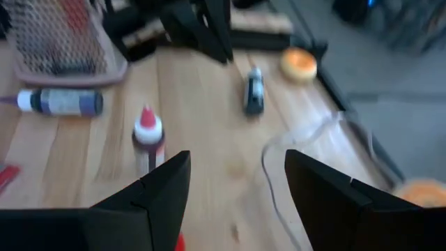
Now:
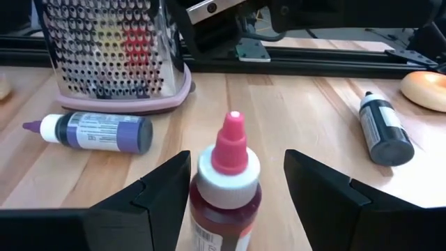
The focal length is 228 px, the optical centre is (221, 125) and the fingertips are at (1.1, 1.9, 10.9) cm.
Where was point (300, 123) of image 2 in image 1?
[206, 88]
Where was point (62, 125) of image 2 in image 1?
[36, 100]
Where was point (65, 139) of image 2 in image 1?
[40, 110]
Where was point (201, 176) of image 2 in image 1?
[136, 130]
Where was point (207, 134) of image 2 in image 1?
[142, 99]
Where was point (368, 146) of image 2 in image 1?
[243, 104]
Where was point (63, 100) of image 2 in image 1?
[25, 78]
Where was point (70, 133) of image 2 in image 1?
[44, 106]
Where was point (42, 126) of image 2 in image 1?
[18, 101]
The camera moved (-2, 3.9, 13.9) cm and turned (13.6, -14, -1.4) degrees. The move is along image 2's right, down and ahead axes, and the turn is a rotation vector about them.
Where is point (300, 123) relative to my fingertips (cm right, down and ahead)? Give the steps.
Match in image 1: (206, 88)
Lens distortion: small
Without the rotation = (206, 88) rotated by (-13.6, 14, 1.4) degrees = (263, 143)
Disparity in x = 263 - 300 = -37 px
Pixels from centre = 263 - 221 = 42 px
Depth = (focal length * move right - pixels from centre * move ahead) / disparity = (228 * (-2) - 42 * 13.9) / (-37) = (-456 - 583.8) / (-37) = -1039.8 / (-37) = 28.1 cm
Right of the camera = (x - centre x) * depth / focal length = (300 - 221) * 28.1 / 228 = 9.7 cm
Down from the camera = (y - centre y) * depth / focal length = (123 - 125) * 28.1 / 228 = -0.2 cm
Offset = (right, down, depth) - fingertips = (9.7, -0.2, 28.1) - (1.1, 1.9, 10.9) = (8.6, -2.1, 17.2) cm
Between the fingers? no
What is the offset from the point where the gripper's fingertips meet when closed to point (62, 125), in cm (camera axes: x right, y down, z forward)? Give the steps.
Match in image 1: (36, 100)
Lens distortion: small
Without the rotation = (36, 100) rotated by (-13.6, 14, 1.4) degrees = (114, 151)
Disparity in x = 114 - 62 = 52 px
Pixels from centre = 114 - 221 = -107 px
Depth = (focal length * move right - pixels from centre * move ahead) / disparity = (228 * (-2) - (-107) * 13.9) / 52 = (-456 - (-1487.3)) / 52 = 1031.3 / 52 = 19.8 cm
Right of the camera ≈ -14.0 cm
Down from the camera ≈ 0.0 cm
Offset = (right, down, depth) - fingertips = (-14.0, 0.0, 19.8) - (1.1, 1.9, 10.9) = (-15.1, -1.9, 8.9) cm
Between the fingers? no
